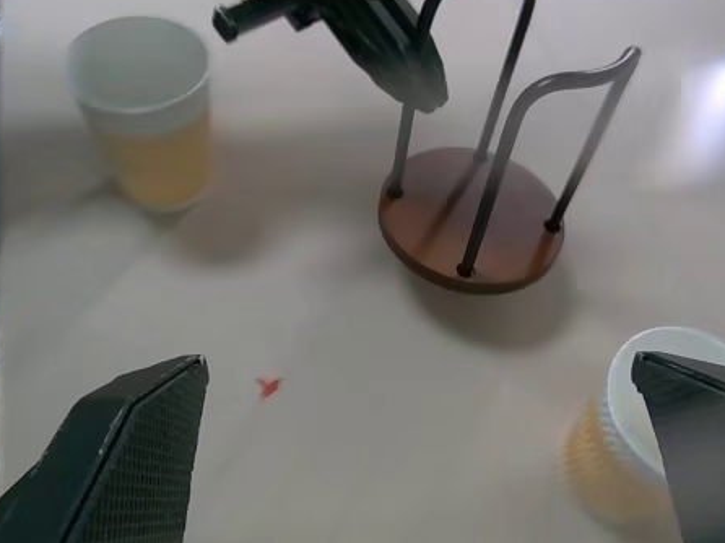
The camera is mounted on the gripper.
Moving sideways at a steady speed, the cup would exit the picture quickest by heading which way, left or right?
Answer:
left
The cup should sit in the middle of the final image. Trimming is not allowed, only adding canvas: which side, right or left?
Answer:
left
